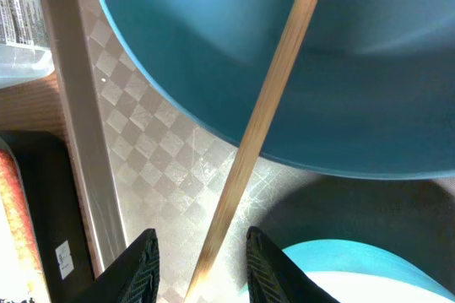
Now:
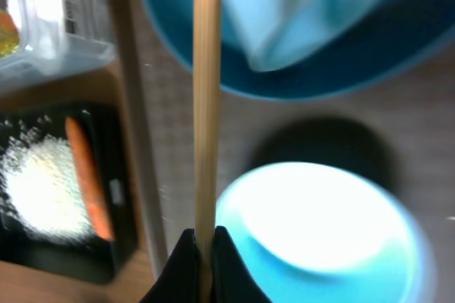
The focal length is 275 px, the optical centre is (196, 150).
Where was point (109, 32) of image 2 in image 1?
[42, 32]
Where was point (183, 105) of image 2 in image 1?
[159, 141]
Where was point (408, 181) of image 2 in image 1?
out of view
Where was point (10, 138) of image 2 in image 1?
out of view
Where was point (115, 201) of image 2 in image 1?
[64, 274]
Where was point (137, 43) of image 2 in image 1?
[87, 47]
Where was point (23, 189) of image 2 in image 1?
out of view
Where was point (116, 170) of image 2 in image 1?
[65, 228]
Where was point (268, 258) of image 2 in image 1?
out of view
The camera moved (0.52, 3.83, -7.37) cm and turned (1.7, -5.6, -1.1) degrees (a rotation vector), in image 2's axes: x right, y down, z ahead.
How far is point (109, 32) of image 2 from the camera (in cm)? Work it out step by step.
In image 1: (42, 32)
Lens distortion: small
Corrected for the turn = (42, 32) rotated by (-1.7, 5.6, 1.1) degrees = (79, 44)
Disparity in x = 79 - 109 = -30 px
Pixels from centre = 79 - 196 = -117 px
Depth = (focal length · move right - pixels from centre · move ahead) / disparity = (275 · 0.52 - (-117) · (-7.37)) / (-30) = (143 - 862.29) / (-30) = -719.29 / (-30) = 24.0 cm
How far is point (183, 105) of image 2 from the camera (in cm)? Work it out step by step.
In image 1: (159, 141)
Lens distortion: small
Corrected for the turn = (159, 141) rotated by (-1.7, 5.6, 1.1) degrees = (186, 149)
Disparity in y = 149 - 105 = 44 px
Pixels from centre = 149 - 150 = -1 px
Depth = (focal length · move down - pixels from centre · move ahead) / disparity = (275 · 3.83 - (-1) · (-7.37)) / 44 = (1053.25 - 7.37) / 44 = 1045.88 / 44 = 23.8 cm
